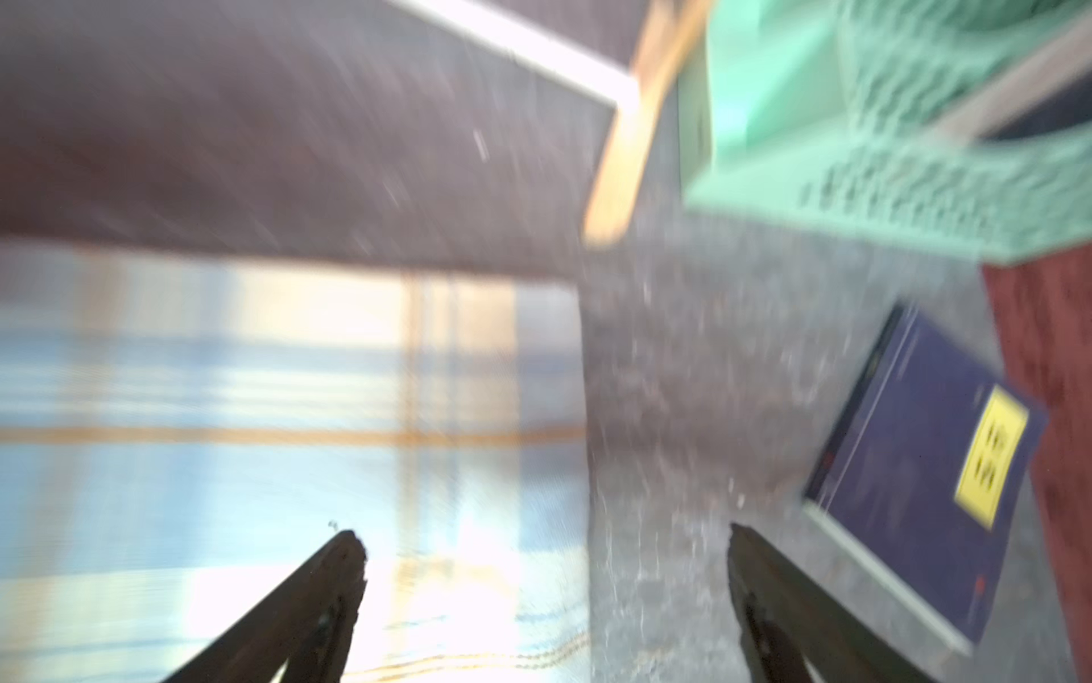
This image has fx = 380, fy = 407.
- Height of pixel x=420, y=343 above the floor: 2.0 cm.
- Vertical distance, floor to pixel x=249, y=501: 2.0 cm.
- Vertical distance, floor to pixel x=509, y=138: 0.0 cm.
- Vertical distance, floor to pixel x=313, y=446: 2.0 cm.
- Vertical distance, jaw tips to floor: 14.0 cm.
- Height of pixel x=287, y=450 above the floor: 2.0 cm.
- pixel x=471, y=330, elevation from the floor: 2.0 cm.
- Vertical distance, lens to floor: 24.3 cm.
